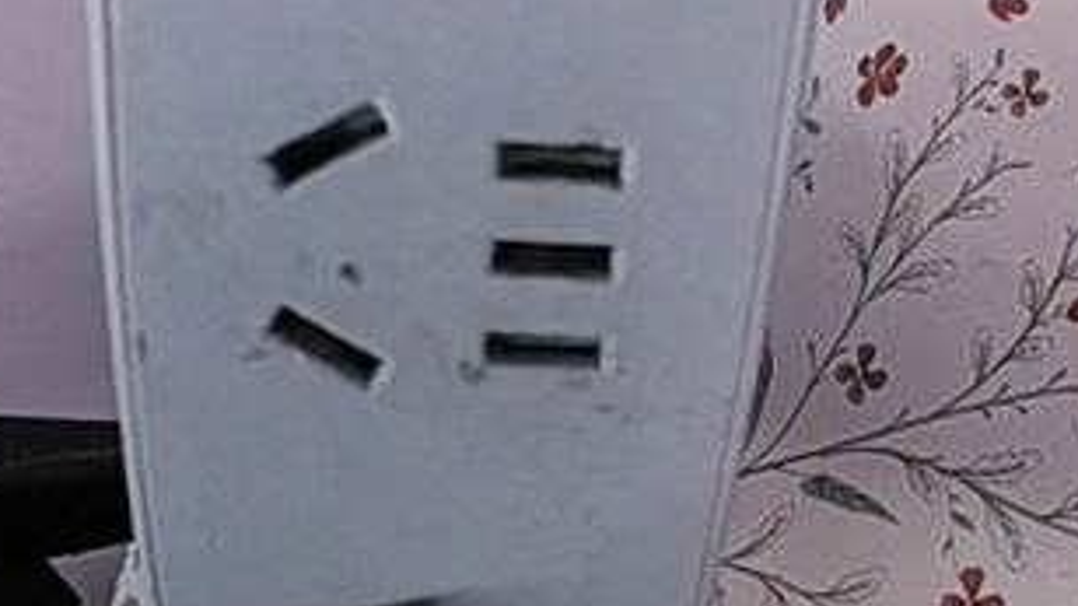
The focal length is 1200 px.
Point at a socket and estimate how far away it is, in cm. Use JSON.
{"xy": [456, 40], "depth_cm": 6.6}
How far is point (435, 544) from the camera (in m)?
0.09
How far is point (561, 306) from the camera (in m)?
0.08
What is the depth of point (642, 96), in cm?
6.9
